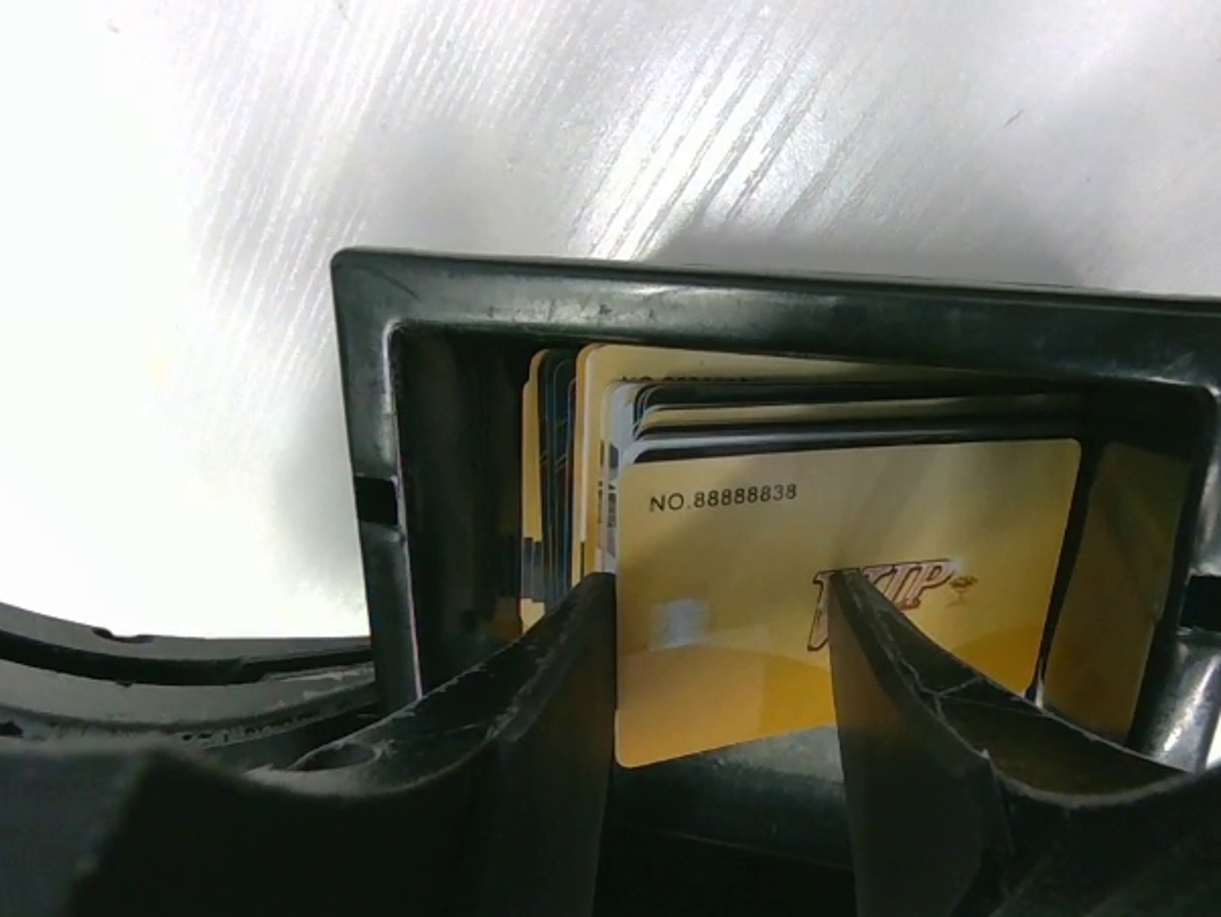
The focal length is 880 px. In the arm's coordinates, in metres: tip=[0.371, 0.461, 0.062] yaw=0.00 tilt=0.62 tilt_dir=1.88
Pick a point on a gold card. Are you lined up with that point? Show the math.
Gold card: at (936, 516)
Spot straight below the gripper: (722, 588)
Offset right in the image ≈ 0.034 m
Offset up in the image ≈ 0.012 m
Image right, in the arm's axes = (cos(yaw), sin(yaw)) = (cos(0.00), sin(0.00)) = (1.000, 0.000)
Image up, in the arm's axes = (-sin(yaw), cos(yaw)) = (0.000, 1.000)
Move = offset right × image right + offset up × image up = 0.034 × (1.000, 0.000) + 0.012 × (0.000, 1.000) = (0.034, 0.012) m
Goal = tip + move = (0.371, 0.461) + (0.034, 0.012) = (0.405, 0.473) m
Distance to move = √(0.034² + 0.012²) = 0.036 m
Lined up (within 0.02 m)? 0.036 ≥ 0.02, so no
